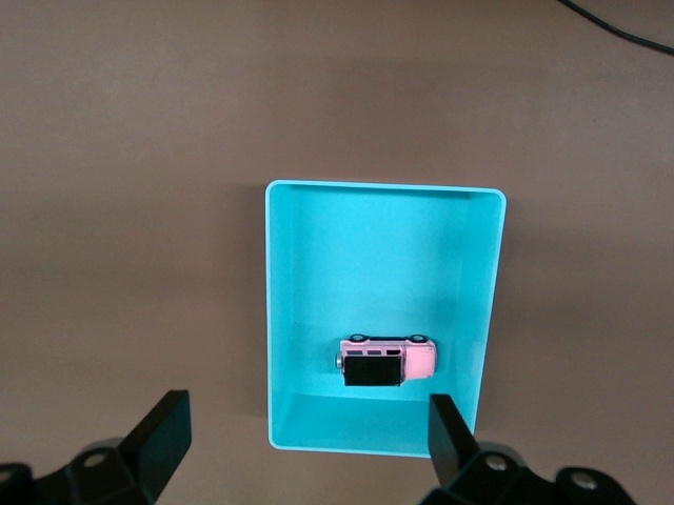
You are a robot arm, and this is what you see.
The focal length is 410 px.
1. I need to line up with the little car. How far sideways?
Right 0.049 metres.
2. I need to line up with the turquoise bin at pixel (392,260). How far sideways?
Right 0.081 metres.
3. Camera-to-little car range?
0.484 metres.
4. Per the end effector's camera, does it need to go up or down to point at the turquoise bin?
Up.
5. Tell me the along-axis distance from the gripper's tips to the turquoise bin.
0.359 metres.
